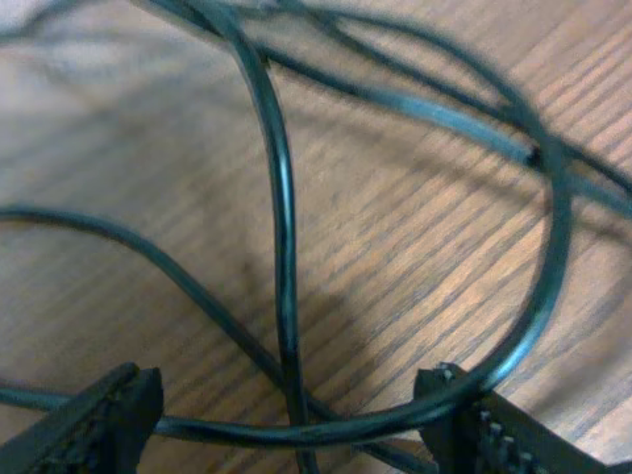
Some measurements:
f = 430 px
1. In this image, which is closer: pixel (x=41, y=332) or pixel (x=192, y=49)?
pixel (x=41, y=332)
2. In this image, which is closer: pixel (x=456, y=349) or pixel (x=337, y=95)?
pixel (x=456, y=349)
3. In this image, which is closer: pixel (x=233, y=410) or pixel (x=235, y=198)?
pixel (x=233, y=410)
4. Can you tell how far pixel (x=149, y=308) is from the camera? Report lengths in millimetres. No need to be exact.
129
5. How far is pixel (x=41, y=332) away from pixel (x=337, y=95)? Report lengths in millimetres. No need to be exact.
128
